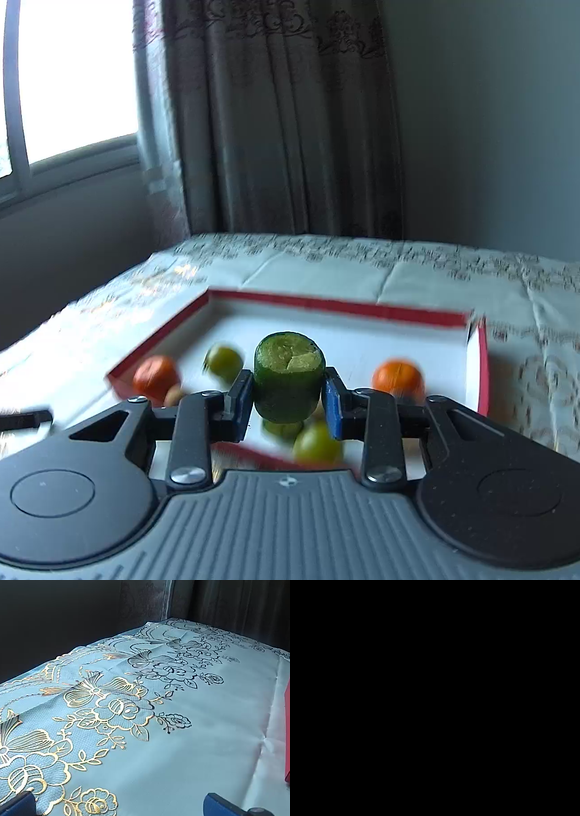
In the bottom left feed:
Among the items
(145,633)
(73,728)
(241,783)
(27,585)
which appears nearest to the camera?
(241,783)

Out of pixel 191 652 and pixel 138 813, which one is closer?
pixel 138 813

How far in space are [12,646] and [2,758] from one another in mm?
576

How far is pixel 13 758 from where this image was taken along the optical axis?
167mm

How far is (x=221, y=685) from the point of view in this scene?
1.039ft

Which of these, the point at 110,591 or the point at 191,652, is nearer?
the point at 191,652

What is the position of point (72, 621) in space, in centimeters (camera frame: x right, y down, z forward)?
(-20.9, -23.1, 71.1)

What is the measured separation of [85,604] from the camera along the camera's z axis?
71.2 centimetres

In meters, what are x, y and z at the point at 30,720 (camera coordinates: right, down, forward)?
(-0.101, 0.018, 0.210)

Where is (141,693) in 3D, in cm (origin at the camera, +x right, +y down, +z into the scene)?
(-0.4, -0.5, 27.3)

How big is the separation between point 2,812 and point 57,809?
0.174 ft

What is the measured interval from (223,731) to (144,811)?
0.119 m

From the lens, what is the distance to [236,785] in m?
0.174

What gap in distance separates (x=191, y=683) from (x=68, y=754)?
0.183 meters

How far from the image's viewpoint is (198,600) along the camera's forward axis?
2.253 ft

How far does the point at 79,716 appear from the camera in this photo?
0.225 meters

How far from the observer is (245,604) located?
2.673ft

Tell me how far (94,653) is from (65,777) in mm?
234

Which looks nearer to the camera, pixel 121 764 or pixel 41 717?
pixel 121 764

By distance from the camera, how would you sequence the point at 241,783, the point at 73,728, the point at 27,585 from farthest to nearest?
the point at 27,585 → the point at 73,728 → the point at 241,783

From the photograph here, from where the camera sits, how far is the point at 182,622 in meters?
0.625

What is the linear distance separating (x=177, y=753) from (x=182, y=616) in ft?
1.875

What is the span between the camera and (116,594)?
2.457 ft
